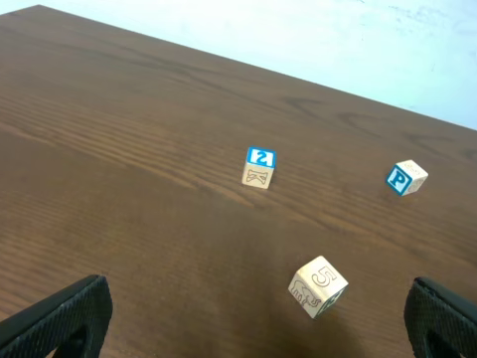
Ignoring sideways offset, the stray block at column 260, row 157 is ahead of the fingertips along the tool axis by 0.240 metres.
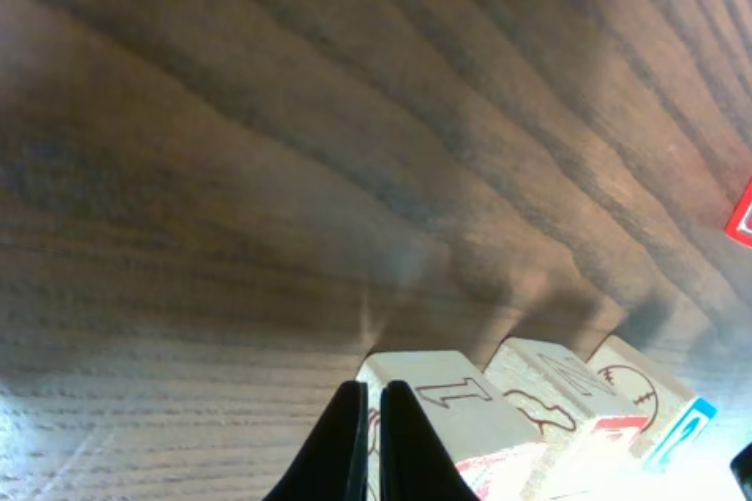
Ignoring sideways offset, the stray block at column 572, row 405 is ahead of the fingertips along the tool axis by 0.015 metres.
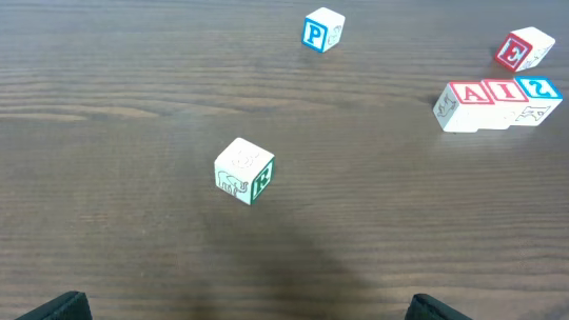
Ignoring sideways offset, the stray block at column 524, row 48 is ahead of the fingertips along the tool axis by 0.291 metres.
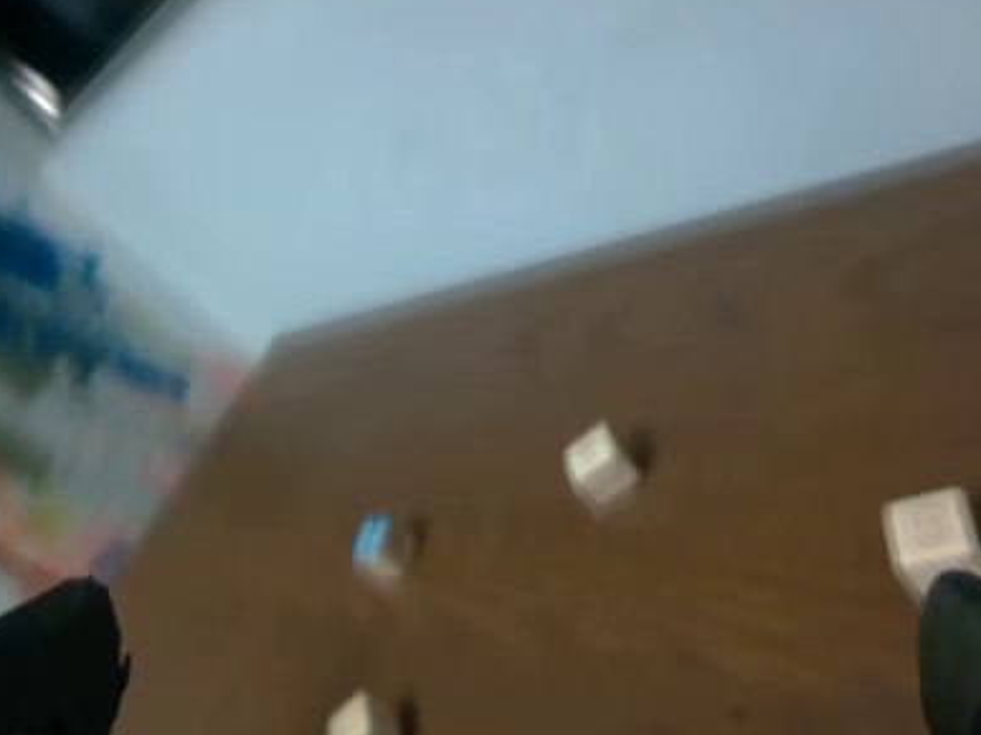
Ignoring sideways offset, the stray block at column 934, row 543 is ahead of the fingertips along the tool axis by 0.191 metres.
